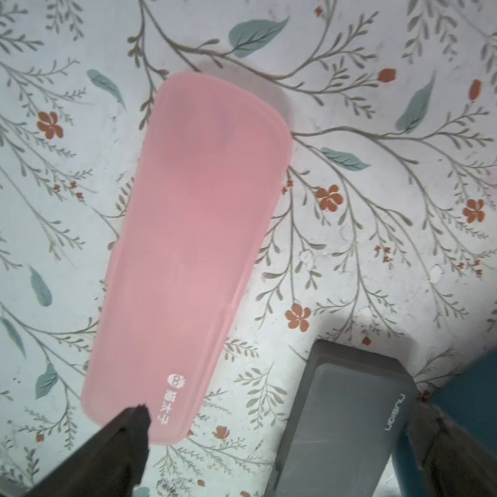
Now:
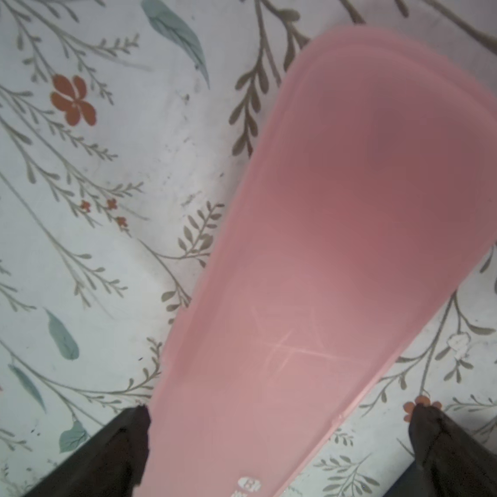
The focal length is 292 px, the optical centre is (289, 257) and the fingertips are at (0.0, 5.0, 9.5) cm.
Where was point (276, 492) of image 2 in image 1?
[199, 388]
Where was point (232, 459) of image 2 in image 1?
[161, 359]
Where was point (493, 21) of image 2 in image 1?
[265, 66]
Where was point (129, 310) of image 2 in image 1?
[86, 259]
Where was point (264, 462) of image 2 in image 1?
[184, 358]
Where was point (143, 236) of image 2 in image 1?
[93, 204]
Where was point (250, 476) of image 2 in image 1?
[176, 373]
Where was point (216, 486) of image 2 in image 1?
[152, 386]
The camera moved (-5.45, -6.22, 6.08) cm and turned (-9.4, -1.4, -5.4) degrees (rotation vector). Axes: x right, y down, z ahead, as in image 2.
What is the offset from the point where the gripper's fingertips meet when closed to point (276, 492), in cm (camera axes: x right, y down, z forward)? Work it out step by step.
Match in image 1: (199, 388)
Lens distortion: small
Without the rotation = (199, 388) rotated by (9.4, 1.4, 5.4) degrees = (202, 325)
Disparity in y = 325 - 492 = -167 px
Pixels from centre = 325 - 257 = 68 px
Depth = (focal length · move down - pixels from centre · move ahead) / disparity = (292 · (-6.22) - 68 · 6.08) / (-167) = (-1816.24 - 413.44) / (-167) = -2229.68 / (-167) = 13.4 cm
Right of the camera ≈ -0.5 cm
Down from the camera ≈ 10.1 cm
Offset = (right, down, depth) - fingertips = (-0.5, 10.1, 13.4) - (0.0, 5.0, 9.5) = (-0.5, 5.1, 3.9) cm
Would closing now pinch that exact spot? no
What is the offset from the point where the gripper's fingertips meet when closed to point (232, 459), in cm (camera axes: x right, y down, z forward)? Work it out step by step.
Match in image 1: (161, 359)
Lens distortion: small
Without the rotation = (161, 359) rotated by (9.4, 1.4, 5.4) degrees = (168, 296)
Disparity in y = 296 - 459 = -163 px
Pixels from centre = 296 - 257 = 39 px
Depth = (focal length · move down - pixels from centre · move ahead) / disparity = (292 · (-6.22) - 39 · 6.08) / (-163) = (-1816.24 - 237.12) / (-163) = -2053.36 / (-163) = 12.6 cm
Right of the camera ≈ -2.4 cm
Down from the camera ≈ 8.2 cm
Offset = (right, down, depth) - fingertips = (-2.4, 8.2, 12.6) - (0.0, 5.0, 9.5) = (-2.4, 3.2, 3.1) cm
Would closing now pinch that exact spot? no
